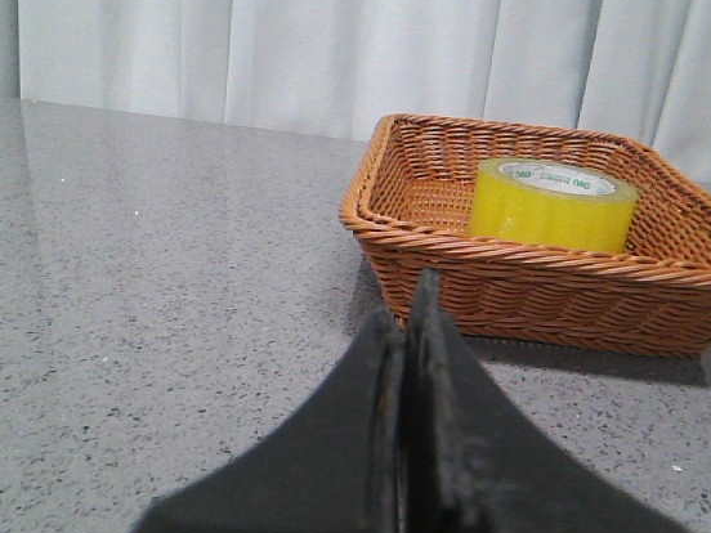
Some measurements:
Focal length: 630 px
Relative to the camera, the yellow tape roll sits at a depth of 40.6 centimeters.
